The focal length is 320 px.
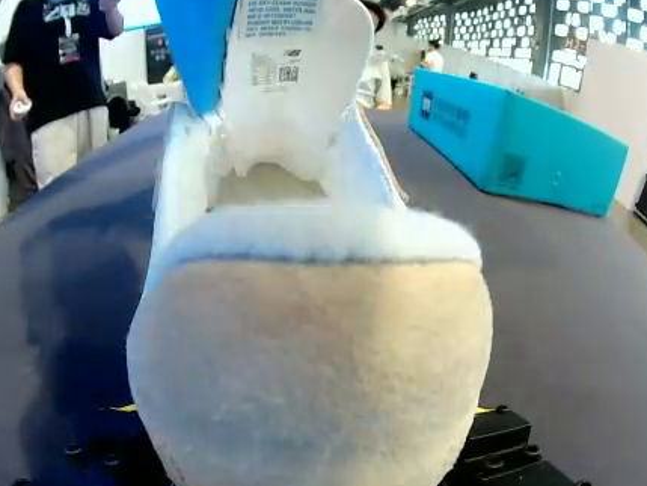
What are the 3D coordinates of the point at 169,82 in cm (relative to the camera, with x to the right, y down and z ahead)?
(-225.5, -250.3, 396.6)

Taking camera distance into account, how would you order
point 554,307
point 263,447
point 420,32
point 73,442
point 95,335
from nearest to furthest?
point 263,447
point 73,442
point 95,335
point 554,307
point 420,32

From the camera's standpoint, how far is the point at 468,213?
12.58 inches

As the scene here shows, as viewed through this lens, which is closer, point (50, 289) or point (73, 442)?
point (73, 442)

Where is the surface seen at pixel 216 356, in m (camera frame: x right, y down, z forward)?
(-0.018, 0.019, 0.048)

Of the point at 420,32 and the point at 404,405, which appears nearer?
the point at 404,405

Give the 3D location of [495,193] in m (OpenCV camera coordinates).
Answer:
(0.231, -0.071, 0.381)

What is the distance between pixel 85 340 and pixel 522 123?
481 millimetres

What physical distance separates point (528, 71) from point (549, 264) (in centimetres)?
691.3

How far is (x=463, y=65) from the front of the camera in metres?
5.09

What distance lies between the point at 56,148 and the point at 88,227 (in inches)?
25.86

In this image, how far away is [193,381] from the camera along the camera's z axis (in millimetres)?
48

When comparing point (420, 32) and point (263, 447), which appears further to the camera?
point (420, 32)

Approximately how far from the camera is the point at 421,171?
1.364 ft

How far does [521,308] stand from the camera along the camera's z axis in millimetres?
199

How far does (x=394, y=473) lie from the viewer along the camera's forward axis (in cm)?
4.8

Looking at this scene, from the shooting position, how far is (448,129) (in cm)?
46.7

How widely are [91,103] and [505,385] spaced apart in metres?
1.08

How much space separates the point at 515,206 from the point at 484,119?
0.12m

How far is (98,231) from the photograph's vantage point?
0.805 feet

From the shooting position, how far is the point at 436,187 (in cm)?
37.1

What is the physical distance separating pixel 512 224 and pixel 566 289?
0.11 meters

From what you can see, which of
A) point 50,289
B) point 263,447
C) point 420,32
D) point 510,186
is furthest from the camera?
point 420,32
